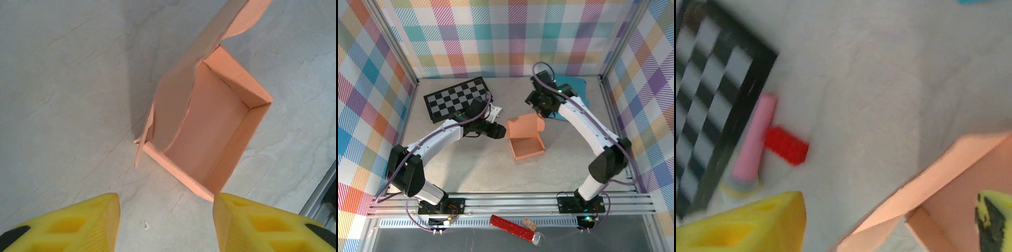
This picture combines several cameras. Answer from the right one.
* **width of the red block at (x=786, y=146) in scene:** 3.4 centimetres
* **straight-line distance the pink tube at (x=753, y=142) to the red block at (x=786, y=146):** 5.7 centimetres
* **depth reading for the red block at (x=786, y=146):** 39.4 centimetres
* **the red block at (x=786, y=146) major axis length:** 6.7 centimetres
